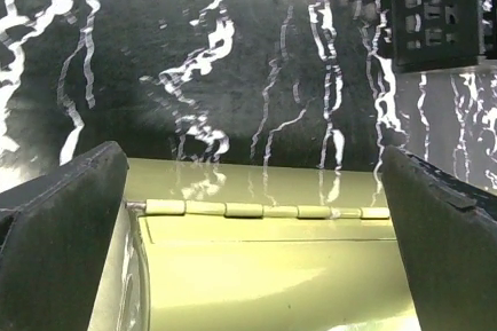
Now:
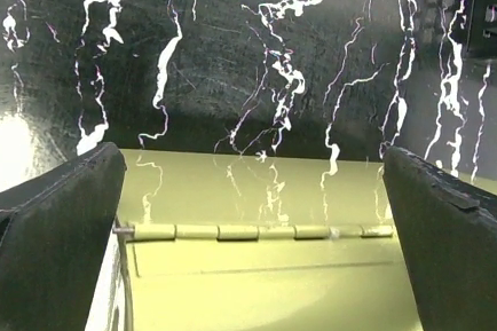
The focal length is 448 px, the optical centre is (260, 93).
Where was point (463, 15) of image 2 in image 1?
[386, 28]
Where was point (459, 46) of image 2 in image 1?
[388, 61]
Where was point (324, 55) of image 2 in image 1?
[243, 106]
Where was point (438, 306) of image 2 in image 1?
on the gripper
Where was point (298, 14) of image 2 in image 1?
[205, 72]
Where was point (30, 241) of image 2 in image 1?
on the gripper
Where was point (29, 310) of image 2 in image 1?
on the gripper
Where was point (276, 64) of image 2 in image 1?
[192, 129]
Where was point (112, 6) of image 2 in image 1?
out of view
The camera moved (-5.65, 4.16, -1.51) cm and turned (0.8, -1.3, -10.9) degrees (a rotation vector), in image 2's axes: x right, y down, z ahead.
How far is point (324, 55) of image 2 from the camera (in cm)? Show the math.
Match in image 1: (243, 106)
Lens distortion: small
Corrected for the turn = (243, 106) rotated by (-0.8, 1.3, 10.9) degrees = (250, 110)
Parallax in x = 250 - 324 = -74 px
Pixels from centre = 250 - 260 = -10 px
Depth = (focal length * move right - pixels from centre * move ahead) / parallax = (448 * (-5.65) - (-10) * (-1.51)) / (-74) = (-2531.2 - 15.1) / (-74) = -2546.3 / (-74) = 34.4 cm
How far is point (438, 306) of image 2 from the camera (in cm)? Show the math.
Match in image 1: it moves with the camera, so can't triangulate
Depth: about 10.5 cm
